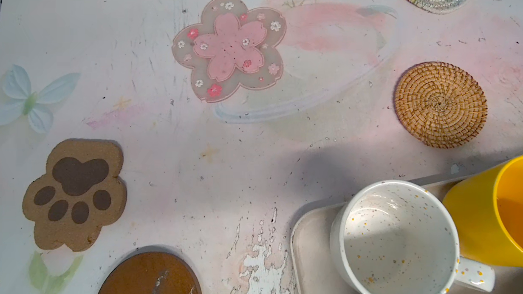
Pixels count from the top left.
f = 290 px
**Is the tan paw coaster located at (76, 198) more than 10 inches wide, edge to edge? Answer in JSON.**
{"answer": false}

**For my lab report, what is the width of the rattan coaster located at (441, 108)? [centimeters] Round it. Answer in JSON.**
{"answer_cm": 11}

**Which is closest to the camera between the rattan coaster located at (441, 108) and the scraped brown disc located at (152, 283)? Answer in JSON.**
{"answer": "scraped brown disc"}

